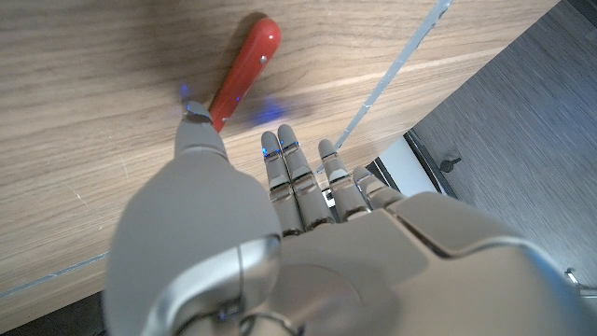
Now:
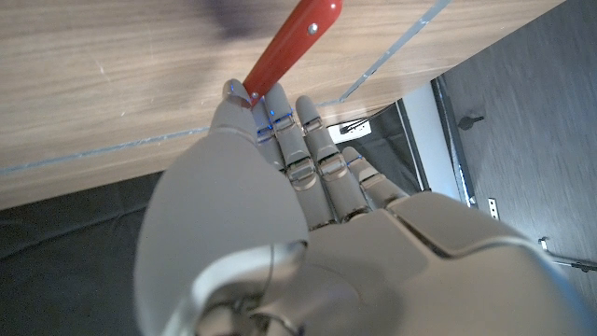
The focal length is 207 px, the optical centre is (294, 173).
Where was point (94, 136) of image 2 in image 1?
[71, 253]
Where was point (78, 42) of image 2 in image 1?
[55, 180]
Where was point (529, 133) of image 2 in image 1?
[506, 166]
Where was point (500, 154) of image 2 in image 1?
[488, 189]
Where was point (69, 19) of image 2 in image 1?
[47, 166]
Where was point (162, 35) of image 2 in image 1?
[135, 159]
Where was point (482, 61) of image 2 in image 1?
[441, 113]
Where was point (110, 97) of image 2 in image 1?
[87, 216]
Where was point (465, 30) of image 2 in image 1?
[407, 103]
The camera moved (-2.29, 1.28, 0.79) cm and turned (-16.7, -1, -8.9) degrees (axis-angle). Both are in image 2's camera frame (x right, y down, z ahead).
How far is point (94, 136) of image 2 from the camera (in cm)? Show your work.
In image 1: (71, 253)
Lens distortion: small, but non-square pixels can throw off triangulation
Depth by eye: about 25.5 cm
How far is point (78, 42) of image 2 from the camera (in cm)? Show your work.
In image 1: (55, 180)
Lens distortion: small, but non-square pixels can throw off triangulation
Depth by eye: about 12.7 cm
